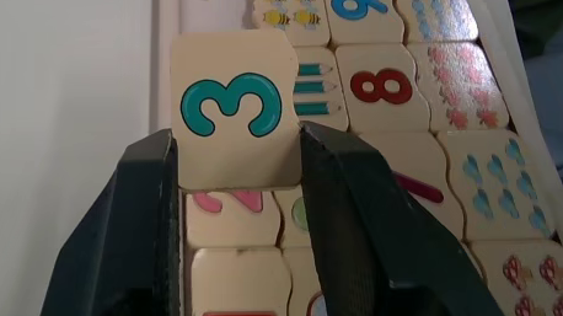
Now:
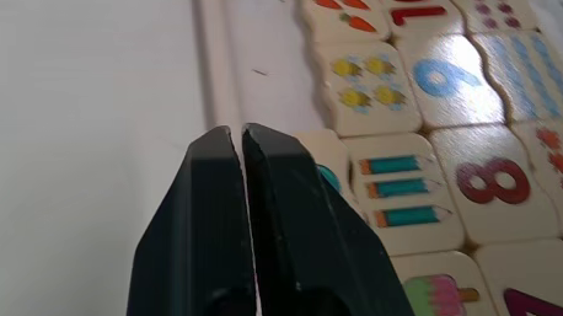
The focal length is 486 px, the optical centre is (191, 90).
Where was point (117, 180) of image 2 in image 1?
[75, 74]
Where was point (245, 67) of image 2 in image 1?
out of view
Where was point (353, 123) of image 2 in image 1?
[272, 37]
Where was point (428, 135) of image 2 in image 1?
[334, 49]
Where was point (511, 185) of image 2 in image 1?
[396, 89]
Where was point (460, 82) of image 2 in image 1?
[370, 9]
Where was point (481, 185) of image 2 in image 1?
[370, 88]
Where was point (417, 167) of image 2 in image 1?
[319, 73]
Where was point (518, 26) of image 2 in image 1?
out of view
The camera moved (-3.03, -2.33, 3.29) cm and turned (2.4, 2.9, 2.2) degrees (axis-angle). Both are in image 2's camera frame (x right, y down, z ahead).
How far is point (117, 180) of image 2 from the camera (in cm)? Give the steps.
Same point in image 1: (75, 74)
Lens distortion: small
With the camera's turn undone = (75, 74) rotated by (-2.4, -2.9, -2.2) degrees = (49, 99)
Shift in y = 99 − 180 = -81 px
Pixels from centre = 99 − 90 = 9 px
Depth = (focal length × move down − pixels from centre × move ahead) / shift = (486 × (-2.33) − 9 × 3.29) / (-81) = (-1132.38 − 29.61) / (-81) = -1161.99 / (-81) = 14.3 cm
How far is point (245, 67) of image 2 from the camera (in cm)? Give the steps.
Same point in image 1: out of view, so can't triangulate
Depth ≈ 16.6 cm
